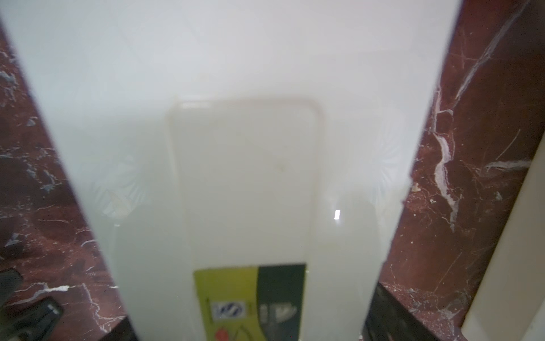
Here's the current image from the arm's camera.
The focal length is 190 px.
Of the surface at (446,161) and the surface at (483,311), is the latter farther from the camera?
Answer:
Yes
What distance is the surface at (98,274) from the camera at? Reply in plain English.
Answer:
It's roughly 18.5 centimetres from the lens.
Checking: how far is the surface at (442,255) from my camera right now? Reply in plain English.
Answer:
Looks like 23.0 centimetres.
please estimate depth for the surface at (458,176)
Reply in plain English.
Answer:
The depth is 20.2 centimetres.
camera to the surface at (475,178) distance pls
Reply in plain English.
Answer:
About 20.5 centimetres.
Tell me the distance from the viewpoint to the surface at (469,143). Reply in plain English.
Answer:
Close to 19.3 centimetres.
